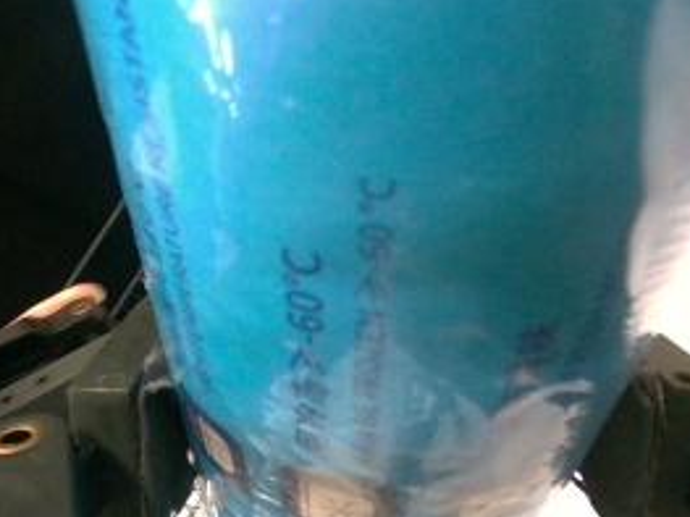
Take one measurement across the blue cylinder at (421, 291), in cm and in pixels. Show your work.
Actual span ≈ 5.0 cm
Endpoints: (150, 291), (630, 291)
Span in the image = 630 - 150 = 480 px
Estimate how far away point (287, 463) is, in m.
0.067
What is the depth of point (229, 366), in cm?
6.2
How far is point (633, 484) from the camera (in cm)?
7.6
